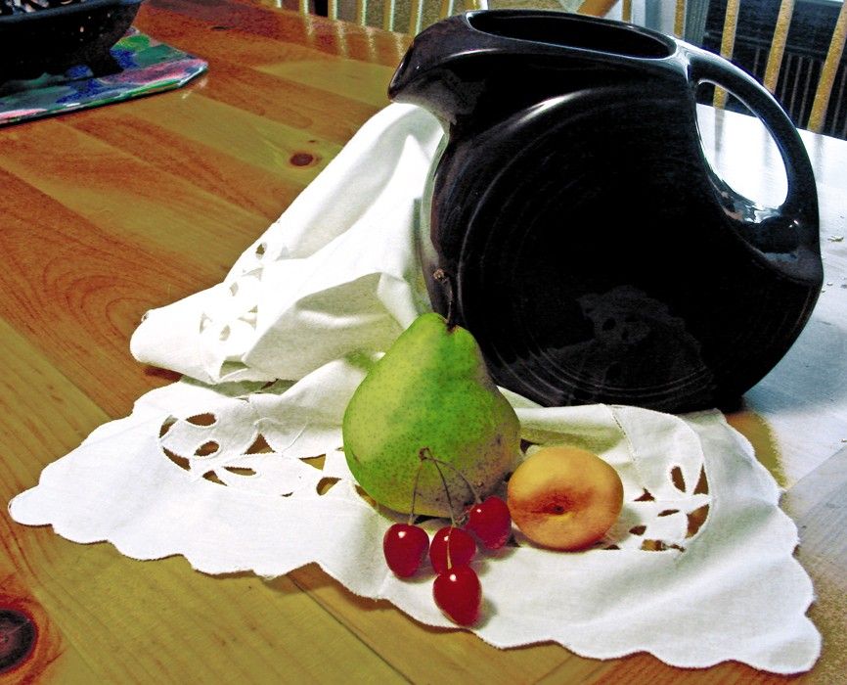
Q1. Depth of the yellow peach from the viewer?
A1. 0.615 metres.

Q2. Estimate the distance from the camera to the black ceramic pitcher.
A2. 0.649 metres.

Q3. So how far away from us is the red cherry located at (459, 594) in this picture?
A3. 0.576 metres.

